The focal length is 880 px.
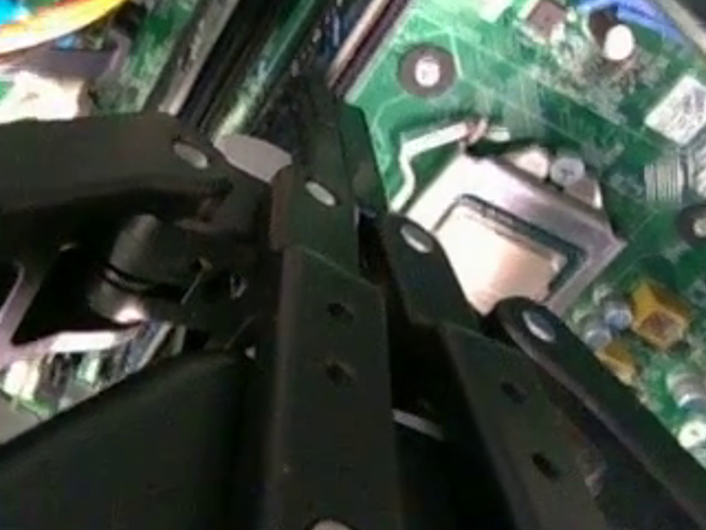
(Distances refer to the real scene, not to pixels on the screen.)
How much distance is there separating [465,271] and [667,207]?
0.154 ft

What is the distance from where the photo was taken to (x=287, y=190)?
0.13m

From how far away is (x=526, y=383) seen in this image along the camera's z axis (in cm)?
10.4

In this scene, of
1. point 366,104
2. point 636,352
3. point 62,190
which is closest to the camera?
point 62,190

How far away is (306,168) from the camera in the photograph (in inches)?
5.67

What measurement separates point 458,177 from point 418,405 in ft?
0.32

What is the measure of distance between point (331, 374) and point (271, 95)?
0.339 ft

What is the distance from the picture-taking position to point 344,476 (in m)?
0.07

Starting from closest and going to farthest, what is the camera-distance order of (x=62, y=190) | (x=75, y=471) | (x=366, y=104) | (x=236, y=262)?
1. (x=75, y=471)
2. (x=62, y=190)
3. (x=236, y=262)
4. (x=366, y=104)

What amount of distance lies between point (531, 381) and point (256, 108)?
100 mm

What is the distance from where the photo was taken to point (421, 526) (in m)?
0.09

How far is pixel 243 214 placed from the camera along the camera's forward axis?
123 millimetres

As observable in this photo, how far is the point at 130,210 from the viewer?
10.8 cm

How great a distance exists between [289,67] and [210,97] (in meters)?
0.02

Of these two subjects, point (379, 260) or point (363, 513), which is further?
point (379, 260)

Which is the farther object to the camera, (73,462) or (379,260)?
(379,260)

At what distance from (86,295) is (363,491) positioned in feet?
0.17

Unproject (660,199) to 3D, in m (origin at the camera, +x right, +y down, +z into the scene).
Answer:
(0.068, -0.015, 0.203)

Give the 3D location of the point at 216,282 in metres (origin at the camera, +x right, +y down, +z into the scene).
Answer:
(-0.019, 0.002, 0.117)

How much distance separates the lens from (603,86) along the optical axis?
18.6cm

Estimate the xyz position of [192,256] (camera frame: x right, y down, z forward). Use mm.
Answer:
(-21, -1, 115)

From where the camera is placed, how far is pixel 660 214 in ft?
0.67

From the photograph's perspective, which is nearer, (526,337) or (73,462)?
(73,462)
